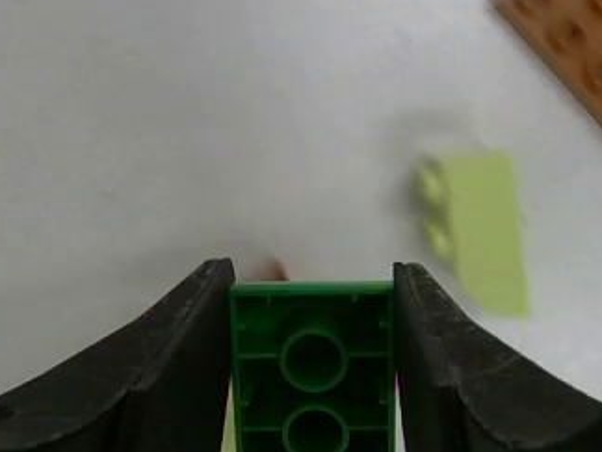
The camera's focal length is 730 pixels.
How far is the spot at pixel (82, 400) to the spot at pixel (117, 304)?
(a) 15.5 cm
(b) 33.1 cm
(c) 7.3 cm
(a) 15.5 cm
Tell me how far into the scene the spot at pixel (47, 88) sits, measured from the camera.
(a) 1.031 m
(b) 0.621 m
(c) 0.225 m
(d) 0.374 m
(c) 0.225 m
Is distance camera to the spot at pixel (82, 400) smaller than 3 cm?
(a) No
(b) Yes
(a) No
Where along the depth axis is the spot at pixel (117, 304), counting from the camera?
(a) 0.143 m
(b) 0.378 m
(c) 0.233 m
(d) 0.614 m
(c) 0.233 m
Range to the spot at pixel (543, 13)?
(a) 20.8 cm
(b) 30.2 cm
(a) 20.8 cm
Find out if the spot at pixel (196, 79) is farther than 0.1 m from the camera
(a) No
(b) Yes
(b) Yes
